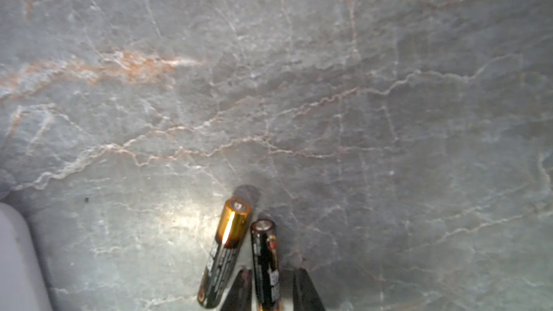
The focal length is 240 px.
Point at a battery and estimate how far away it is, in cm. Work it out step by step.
Position in the image: (231, 229)
Edge pixels: (207, 308), (240, 200)
Size in the image = sqrt((240 - 207)**2 + (308 - 200)**2) = 113 px
Real size ~ 4.4 cm
Distance from the camera = focal length * real size / size in the image = 240 * 4.4 / 113 = 9.3 cm
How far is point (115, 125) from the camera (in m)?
0.096
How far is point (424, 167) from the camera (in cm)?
8.6
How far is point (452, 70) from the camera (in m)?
0.080
